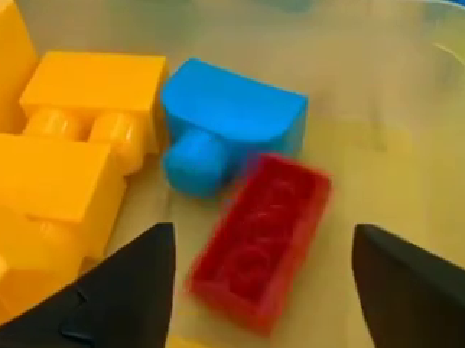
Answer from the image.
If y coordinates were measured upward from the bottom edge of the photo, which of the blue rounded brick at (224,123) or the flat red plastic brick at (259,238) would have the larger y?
The blue rounded brick.
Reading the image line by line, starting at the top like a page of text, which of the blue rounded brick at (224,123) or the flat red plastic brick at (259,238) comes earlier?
The blue rounded brick.
